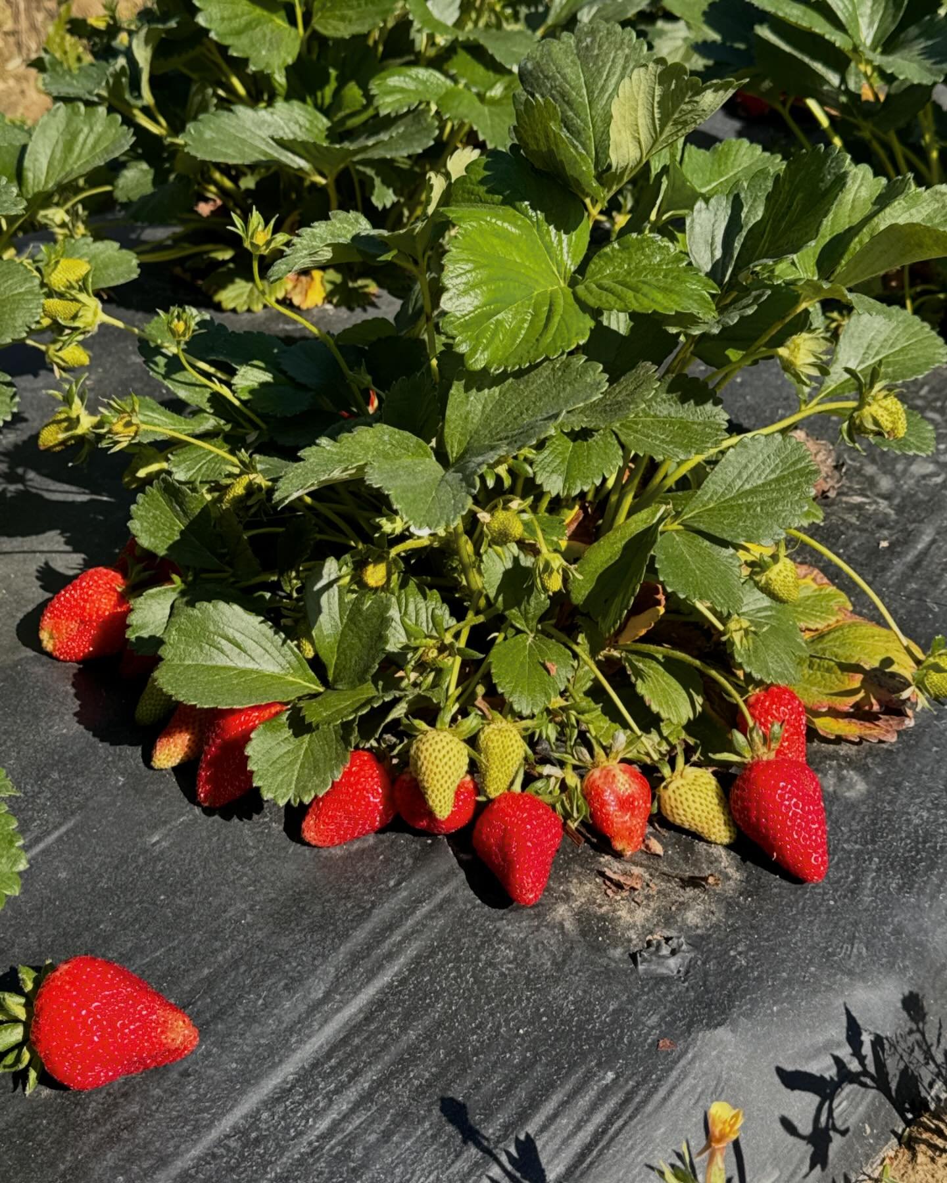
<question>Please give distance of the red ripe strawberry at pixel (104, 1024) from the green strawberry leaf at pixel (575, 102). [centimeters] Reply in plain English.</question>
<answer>The red ripe strawberry at pixel (104, 1024) and the green strawberry leaf at pixel (575, 102) are 32.6 cm apart.</answer>
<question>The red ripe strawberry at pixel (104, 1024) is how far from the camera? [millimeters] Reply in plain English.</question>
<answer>The red ripe strawberry at pixel (104, 1024) lies at roughly 565 mm from the camera.</answer>
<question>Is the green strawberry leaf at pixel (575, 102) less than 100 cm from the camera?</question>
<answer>yes</answer>
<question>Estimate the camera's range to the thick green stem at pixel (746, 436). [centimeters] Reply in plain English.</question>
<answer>The range from the camera to the thick green stem at pixel (746, 436) is 63.6 cm.</answer>
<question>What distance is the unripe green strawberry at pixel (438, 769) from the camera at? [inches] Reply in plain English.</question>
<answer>In camera coordinates, the unripe green strawberry at pixel (438, 769) has a depth of 24.1 in.</answer>
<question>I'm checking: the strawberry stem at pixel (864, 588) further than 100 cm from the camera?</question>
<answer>no</answer>
